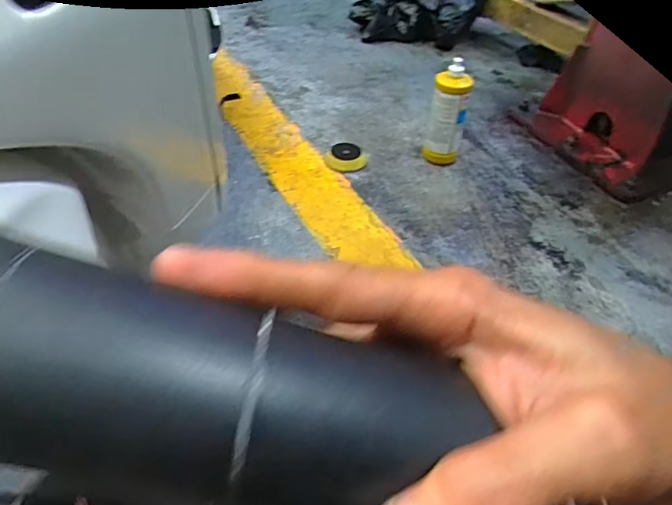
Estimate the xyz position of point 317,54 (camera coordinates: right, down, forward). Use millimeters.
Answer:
(-64, -669, 1713)

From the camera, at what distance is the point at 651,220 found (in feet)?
3.326

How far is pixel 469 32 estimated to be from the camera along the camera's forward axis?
1.764m

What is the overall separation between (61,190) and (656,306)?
982 mm

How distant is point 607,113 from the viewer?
3.824ft

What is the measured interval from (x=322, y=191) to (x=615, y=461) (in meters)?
1.049

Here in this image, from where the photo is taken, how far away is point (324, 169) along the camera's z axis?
1201 millimetres

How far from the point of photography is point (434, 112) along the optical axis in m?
1.176

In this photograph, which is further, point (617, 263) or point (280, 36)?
point (280, 36)

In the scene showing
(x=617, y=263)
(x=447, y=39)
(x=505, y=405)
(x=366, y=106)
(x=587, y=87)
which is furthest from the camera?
(x=447, y=39)

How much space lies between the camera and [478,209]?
3.644 feet

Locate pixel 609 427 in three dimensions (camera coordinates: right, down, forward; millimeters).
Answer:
(66, 42, 122)

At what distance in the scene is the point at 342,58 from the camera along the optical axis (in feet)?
5.585

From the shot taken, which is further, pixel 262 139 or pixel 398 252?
pixel 262 139

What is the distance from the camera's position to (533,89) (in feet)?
4.855

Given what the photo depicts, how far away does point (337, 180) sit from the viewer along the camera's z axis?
1.171 m

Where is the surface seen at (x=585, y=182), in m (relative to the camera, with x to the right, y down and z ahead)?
(0.555, -0.156, 1.125)

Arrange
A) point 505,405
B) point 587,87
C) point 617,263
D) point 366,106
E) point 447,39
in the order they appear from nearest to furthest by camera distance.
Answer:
point 505,405
point 617,263
point 587,87
point 366,106
point 447,39

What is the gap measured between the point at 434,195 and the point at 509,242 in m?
0.210

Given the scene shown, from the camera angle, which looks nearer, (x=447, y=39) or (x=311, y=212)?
(x=311, y=212)

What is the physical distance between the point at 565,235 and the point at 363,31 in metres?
1.123

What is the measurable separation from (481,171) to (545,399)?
1164 millimetres

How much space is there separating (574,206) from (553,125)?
0.234m
